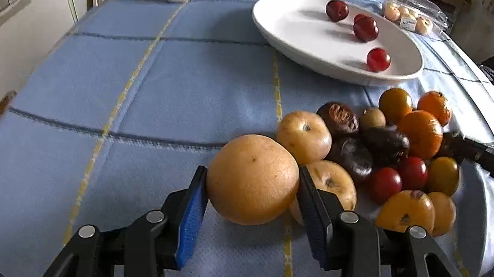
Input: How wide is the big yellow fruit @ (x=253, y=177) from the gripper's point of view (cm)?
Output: 4.0 cm
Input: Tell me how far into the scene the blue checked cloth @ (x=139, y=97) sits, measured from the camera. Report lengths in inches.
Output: 8.5 in
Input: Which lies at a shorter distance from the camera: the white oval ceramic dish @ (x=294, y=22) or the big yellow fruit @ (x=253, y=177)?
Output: the big yellow fruit
